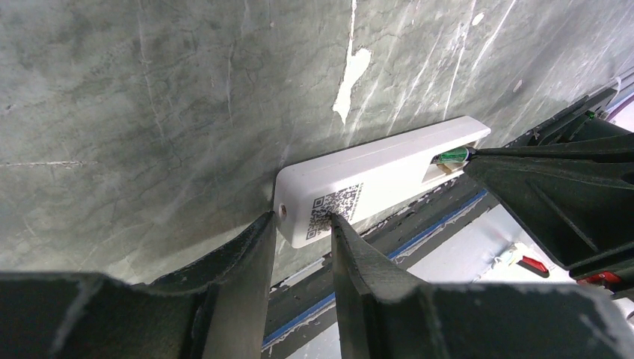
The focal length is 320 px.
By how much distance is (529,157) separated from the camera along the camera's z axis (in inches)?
7.35

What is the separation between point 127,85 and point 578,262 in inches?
8.81

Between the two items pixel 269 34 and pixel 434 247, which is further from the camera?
pixel 434 247

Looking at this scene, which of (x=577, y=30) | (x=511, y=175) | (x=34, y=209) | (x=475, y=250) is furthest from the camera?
(x=475, y=250)

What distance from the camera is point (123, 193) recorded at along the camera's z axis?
10.4cm

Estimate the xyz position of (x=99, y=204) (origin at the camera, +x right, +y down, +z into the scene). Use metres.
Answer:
(-0.069, 0.007, 0.101)

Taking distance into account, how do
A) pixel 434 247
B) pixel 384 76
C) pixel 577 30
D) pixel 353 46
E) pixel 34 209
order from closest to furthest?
pixel 34 209 < pixel 353 46 < pixel 384 76 < pixel 577 30 < pixel 434 247

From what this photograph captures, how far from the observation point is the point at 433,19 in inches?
5.61

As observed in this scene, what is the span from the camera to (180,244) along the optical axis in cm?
13.3

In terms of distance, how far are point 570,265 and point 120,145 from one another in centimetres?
22.3

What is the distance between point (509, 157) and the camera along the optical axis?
7.44 inches

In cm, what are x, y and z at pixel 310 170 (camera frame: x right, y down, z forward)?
(-0.2, -0.5, 14.0)

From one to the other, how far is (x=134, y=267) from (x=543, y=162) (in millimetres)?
206

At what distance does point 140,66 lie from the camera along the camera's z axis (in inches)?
3.37

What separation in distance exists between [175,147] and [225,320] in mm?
61

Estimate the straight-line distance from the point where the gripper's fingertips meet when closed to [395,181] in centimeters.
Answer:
5.3

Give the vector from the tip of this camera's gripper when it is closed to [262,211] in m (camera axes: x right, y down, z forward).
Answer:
(-0.019, -0.004, 0.001)

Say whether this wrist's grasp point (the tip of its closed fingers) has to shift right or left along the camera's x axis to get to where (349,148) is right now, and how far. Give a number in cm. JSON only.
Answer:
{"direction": "right", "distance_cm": 2.2}

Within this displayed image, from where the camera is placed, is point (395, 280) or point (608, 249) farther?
point (608, 249)

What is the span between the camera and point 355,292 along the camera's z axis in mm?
62

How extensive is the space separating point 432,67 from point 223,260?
0.453ft

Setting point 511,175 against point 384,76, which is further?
point 511,175

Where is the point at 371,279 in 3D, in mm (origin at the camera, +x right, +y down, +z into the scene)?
(13, 23, 75)

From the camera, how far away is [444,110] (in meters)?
0.197

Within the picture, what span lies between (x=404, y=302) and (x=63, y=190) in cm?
10.1

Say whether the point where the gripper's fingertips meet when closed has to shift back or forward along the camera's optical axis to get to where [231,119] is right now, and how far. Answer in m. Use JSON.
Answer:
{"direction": "back", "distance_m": 0.037}

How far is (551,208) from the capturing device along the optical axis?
181mm
